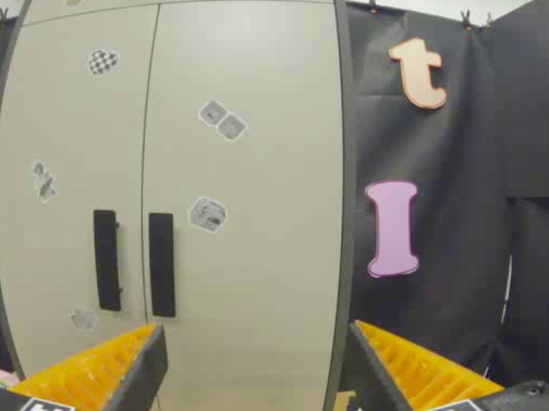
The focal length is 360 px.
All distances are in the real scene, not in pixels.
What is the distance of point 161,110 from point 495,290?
4.039 feet

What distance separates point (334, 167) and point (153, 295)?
0.309 meters

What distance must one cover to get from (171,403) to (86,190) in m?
0.390

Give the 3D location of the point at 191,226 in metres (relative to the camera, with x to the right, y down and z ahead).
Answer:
(-0.108, 0.030, 0.458)

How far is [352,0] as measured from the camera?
3.803 ft

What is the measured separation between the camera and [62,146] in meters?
0.452

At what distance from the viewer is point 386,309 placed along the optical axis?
1.067 metres

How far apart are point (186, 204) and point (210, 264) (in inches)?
3.72

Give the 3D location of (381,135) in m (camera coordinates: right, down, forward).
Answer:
(0.343, -0.255, 1.090)

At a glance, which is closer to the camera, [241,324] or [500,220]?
[241,324]

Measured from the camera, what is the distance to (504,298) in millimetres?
1083

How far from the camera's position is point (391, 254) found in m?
1.059

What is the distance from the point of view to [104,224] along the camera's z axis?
0.447 meters

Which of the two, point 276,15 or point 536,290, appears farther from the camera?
point 536,290

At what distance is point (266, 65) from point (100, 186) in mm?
296

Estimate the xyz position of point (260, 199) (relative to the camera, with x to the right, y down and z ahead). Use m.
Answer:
(-0.017, -0.009, 0.460)

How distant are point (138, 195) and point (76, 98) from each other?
0.199 metres

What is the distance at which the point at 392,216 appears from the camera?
1.065 meters

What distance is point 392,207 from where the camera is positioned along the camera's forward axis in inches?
42.02

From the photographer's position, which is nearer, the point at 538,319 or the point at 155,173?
the point at 155,173

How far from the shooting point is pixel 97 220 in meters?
0.446
